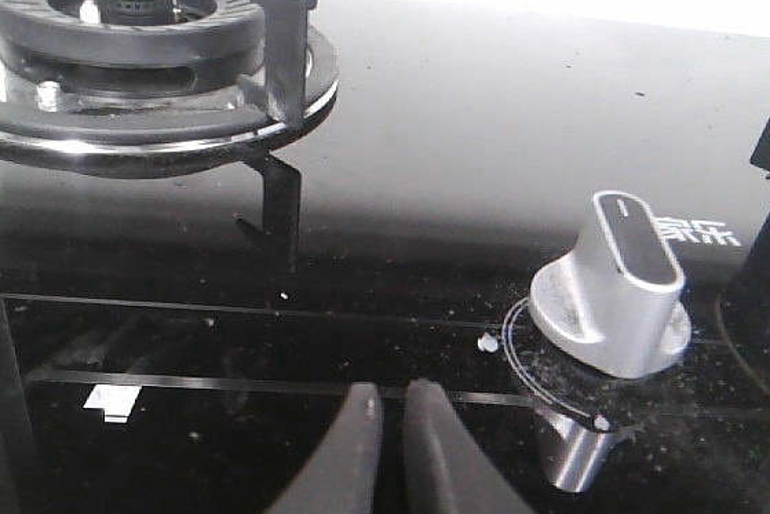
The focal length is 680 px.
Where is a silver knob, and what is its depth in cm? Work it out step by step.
Location: (606, 302)
Edges: (571, 252), (689, 338)
Apparent span = √((689 − 571)² + (338 − 252)²) = 146 px
Actual span ≈ 3.8 cm
Distance = focal length × actual span / apparent span = 680 × 3.8 / 146 = 17.7 cm
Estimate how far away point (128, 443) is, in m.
0.153
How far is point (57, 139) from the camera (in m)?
0.250
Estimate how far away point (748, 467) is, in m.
0.168
